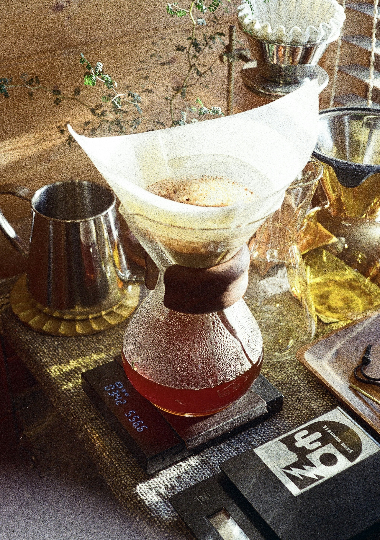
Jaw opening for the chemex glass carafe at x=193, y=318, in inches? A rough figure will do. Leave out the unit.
4

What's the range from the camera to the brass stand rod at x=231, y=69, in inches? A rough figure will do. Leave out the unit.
43

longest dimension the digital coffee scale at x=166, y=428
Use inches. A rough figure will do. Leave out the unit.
7

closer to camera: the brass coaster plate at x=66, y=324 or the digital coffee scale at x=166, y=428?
digital coffee scale

